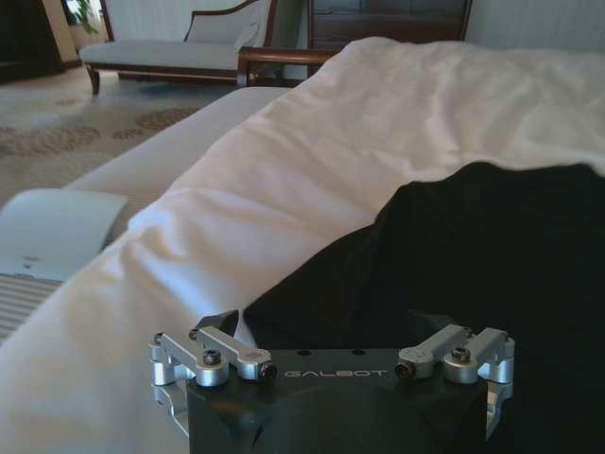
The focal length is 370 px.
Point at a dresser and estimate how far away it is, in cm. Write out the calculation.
Pixel: (338, 23)
Edges: (308, 25), (466, 25)
Size in pixels = 466 - 308 = 158 px
Physical size ≈ 108.9 cm
Distance = focal length × physical size / size in pixels = 370 × 108.9 / 158 = 255.0 cm
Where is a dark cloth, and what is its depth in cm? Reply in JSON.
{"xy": [492, 246], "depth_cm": 28.2}
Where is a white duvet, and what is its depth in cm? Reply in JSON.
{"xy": [393, 113], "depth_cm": 59.1}
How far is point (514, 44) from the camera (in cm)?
284.8
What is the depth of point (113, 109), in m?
2.791
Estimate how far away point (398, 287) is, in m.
0.254
